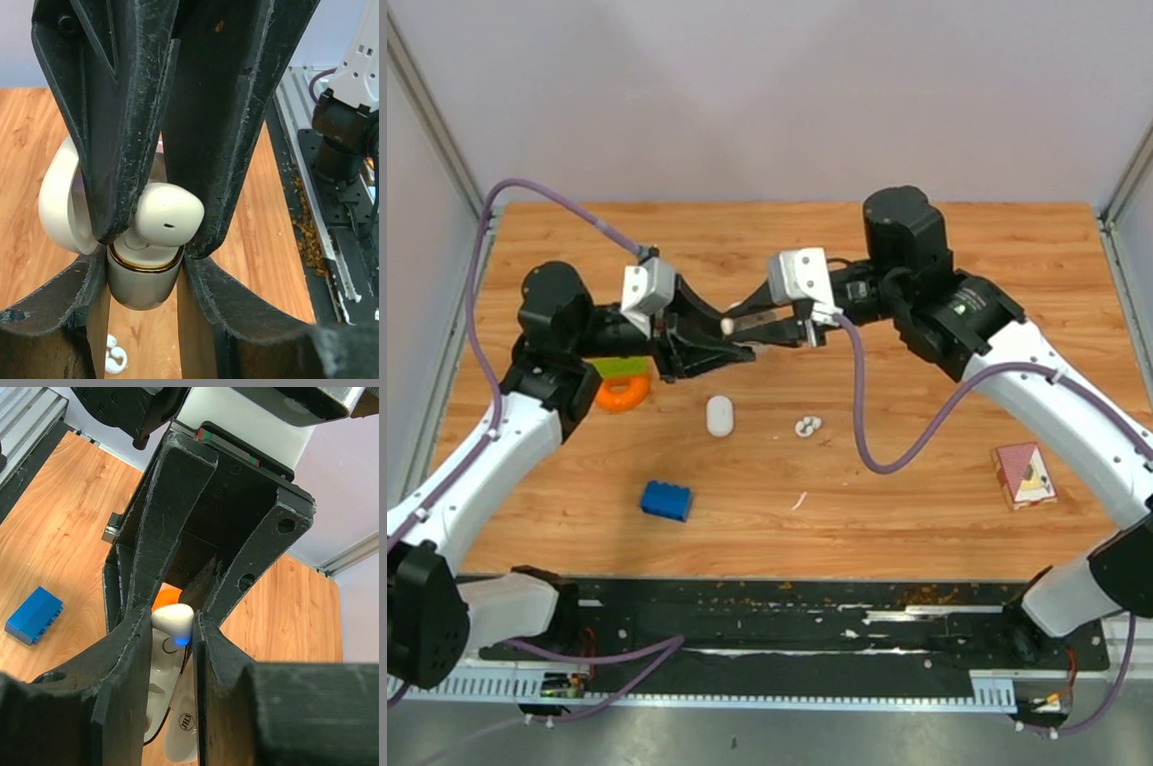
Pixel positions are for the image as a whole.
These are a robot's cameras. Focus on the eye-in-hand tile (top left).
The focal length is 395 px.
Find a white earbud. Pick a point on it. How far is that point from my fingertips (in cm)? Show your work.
Where the fingertips would meet: pixel (145, 238), depth ≈ 14.9 cm
White earbud: pixel (168, 214), depth ≈ 9.0 cm
Forward = object depth − fingertip depth = 9.0 − 14.9 = -5.9 cm
Right of the fingertips ≈ 0.6 cm
Down from the fingertips ≈ -1.3 cm
Total distance = √(forward² + right² + down²) = √((-5.9)² + 0.6² + (-1.3)²) = 6.1 cm
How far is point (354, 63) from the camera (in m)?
0.448
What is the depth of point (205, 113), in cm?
10.8
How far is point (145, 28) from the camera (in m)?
0.081
